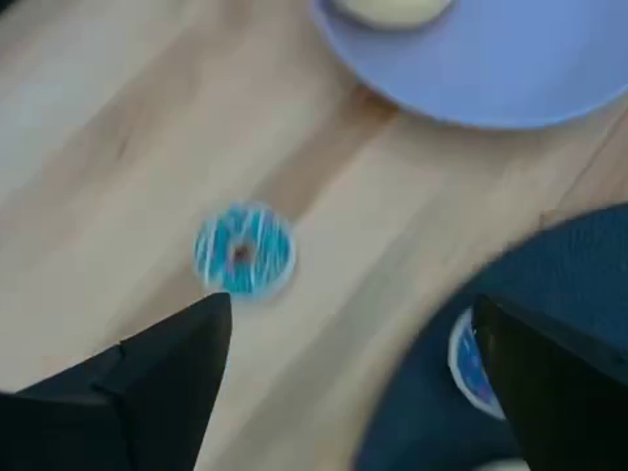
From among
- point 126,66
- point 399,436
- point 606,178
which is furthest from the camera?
point 126,66

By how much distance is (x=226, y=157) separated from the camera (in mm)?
230

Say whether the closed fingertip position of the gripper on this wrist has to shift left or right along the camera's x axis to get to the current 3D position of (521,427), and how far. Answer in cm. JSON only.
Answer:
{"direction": "right", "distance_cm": 3.1}

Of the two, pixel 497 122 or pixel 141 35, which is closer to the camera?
pixel 497 122

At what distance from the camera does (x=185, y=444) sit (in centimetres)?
8.0

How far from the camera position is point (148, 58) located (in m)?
0.246

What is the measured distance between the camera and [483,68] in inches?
9.21

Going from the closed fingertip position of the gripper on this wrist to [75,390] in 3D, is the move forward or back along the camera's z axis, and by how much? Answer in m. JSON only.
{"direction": "back", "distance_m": 0.050}

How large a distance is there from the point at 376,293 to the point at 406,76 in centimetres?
11.9

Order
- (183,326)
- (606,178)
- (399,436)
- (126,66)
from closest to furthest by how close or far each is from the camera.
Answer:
(183,326) < (399,436) < (606,178) < (126,66)

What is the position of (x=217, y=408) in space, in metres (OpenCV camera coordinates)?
(-0.045, 0.081, 0.197)

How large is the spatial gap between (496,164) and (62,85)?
9.74 inches

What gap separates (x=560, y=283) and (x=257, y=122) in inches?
6.98

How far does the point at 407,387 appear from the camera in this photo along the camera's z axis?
0.194 metres

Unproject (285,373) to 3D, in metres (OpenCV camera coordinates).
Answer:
(-0.013, 0.066, 0.201)

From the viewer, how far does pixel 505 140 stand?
229 millimetres

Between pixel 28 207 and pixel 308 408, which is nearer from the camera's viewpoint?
pixel 308 408

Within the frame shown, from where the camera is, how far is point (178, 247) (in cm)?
21.7

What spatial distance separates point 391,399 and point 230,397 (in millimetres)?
75

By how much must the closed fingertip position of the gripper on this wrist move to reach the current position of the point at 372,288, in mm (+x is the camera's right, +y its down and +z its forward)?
(18, 6, 101)

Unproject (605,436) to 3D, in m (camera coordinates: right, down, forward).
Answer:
(0.045, 0.031, 0.064)

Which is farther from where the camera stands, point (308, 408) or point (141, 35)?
point (141, 35)

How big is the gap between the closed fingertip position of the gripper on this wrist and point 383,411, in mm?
105

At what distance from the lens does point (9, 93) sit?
243mm

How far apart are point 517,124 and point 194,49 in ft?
0.596

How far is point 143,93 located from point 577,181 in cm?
24.3

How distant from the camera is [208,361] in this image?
0.090 metres
